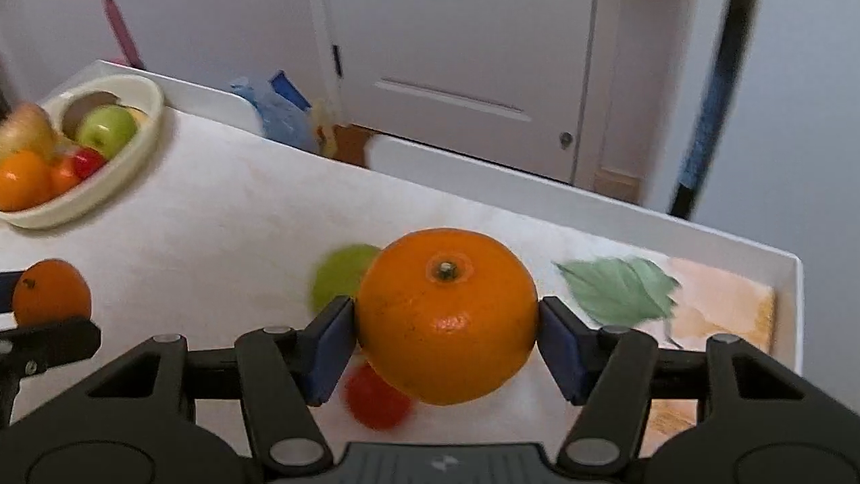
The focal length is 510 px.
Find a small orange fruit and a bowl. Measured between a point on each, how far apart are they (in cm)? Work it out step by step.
Small orange fruit: at (444, 303), depth ≈ 11.9 cm
Bowl: at (137, 92), depth ≈ 41.9 cm
Offset across the image ≈ 31.8 cm
Depth offset = 41.9 - 11.9 = 30.0 cm
Distance = √(offset across the image² + depth offset²) = √(31.8² + 30.0²) = 43.7 cm
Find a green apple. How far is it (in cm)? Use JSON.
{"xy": [107, 129], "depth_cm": 33.0}
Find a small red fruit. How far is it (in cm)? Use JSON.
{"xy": [381, 407], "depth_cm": 20.1}
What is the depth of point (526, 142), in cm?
139.2
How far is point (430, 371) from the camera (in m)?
0.117
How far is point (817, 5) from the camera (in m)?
0.203
